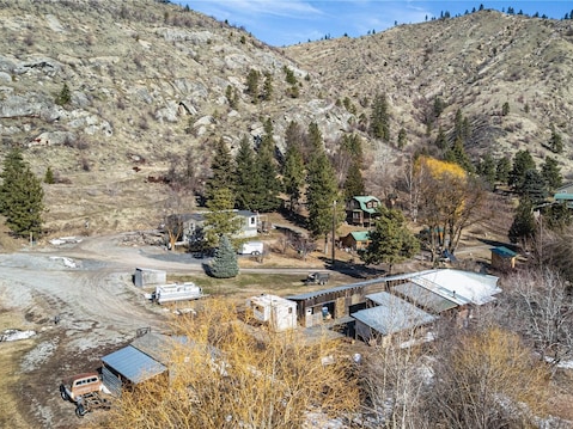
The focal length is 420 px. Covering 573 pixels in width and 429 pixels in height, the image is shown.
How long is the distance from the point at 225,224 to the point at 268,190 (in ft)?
74.8

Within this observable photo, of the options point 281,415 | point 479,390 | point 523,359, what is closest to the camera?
point 281,415

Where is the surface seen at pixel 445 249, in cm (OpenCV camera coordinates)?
(2543, 554, 6630)

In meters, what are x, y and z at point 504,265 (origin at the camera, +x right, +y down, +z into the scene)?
(31.13, 7.36, 58.90)

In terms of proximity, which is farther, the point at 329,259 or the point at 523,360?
the point at 329,259

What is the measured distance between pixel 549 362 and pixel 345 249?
40.0 m

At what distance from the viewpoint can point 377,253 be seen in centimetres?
5027

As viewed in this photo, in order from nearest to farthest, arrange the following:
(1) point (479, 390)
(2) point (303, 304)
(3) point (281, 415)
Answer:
(3) point (281, 415) → (1) point (479, 390) → (2) point (303, 304)

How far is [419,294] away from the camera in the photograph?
36.5 metres

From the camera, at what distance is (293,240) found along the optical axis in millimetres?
66343

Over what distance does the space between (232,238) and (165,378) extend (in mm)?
35809

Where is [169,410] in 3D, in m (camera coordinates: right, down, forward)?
(-4.01, 6.75, 14.79)

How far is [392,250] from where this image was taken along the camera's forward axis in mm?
49369

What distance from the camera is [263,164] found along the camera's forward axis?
8002 cm

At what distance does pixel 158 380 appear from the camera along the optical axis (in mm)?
22256

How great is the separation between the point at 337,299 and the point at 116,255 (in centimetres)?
3050

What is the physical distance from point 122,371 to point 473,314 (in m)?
26.7

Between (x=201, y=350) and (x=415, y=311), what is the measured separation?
18976 mm

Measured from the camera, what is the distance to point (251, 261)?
56980 millimetres

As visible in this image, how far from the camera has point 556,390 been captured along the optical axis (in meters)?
27.4

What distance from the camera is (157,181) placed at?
80.5 m

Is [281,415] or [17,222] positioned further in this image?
[17,222]

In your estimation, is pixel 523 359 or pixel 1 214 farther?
pixel 1 214
